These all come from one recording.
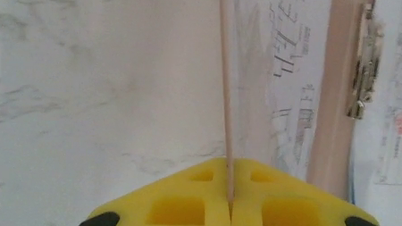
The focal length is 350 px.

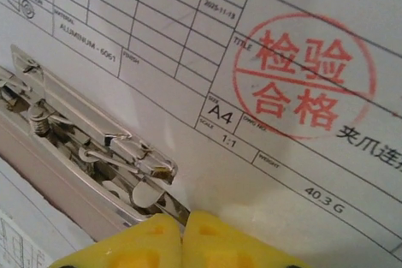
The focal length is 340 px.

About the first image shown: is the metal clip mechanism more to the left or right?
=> right
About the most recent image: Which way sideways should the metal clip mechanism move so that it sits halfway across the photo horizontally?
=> right
